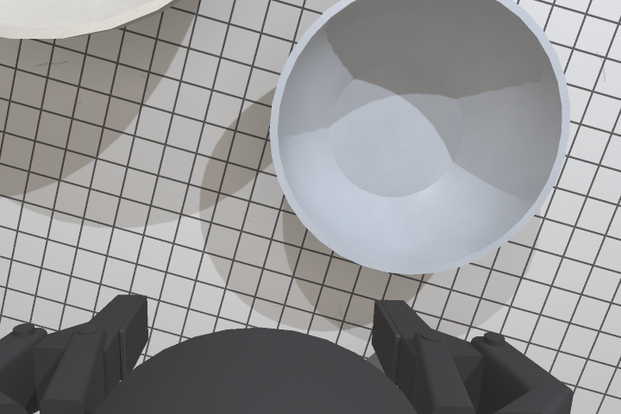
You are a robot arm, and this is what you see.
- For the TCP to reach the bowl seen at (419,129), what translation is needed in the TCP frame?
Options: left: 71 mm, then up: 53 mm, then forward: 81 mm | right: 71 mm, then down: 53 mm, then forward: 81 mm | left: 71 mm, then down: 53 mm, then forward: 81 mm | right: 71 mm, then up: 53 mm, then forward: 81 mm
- right: 71 mm, then up: 53 mm, then forward: 81 mm
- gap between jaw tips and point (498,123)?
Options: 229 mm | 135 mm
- 135 mm
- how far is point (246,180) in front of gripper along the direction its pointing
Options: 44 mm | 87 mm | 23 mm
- 87 mm
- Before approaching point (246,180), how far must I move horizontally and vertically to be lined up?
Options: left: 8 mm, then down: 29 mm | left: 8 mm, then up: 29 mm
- left: 8 mm, then up: 29 mm
